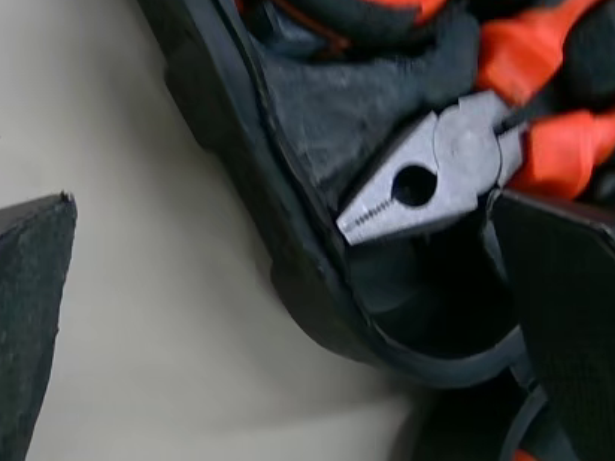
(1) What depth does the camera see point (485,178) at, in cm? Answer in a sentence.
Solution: The z-distance from the camera to point (485,178) is 13.6 centimetres.
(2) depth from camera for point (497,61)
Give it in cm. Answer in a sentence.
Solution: The camera's distance to point (497,61) comes out to 14.3 centimetres.
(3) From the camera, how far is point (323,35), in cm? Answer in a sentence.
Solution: The estimated depth of point (323,35) from the camera is 12.0 centimetres.
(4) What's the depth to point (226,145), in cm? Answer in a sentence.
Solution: In this image, the depth of point (226,145) is roughly 11.6 centimetres.
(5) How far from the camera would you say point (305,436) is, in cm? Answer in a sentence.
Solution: The range from the camera to point (305,436) is 13.5 centimetres.
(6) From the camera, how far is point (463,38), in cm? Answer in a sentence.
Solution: Point (463,38) has a depth from the camera of 14.1 centimetres.
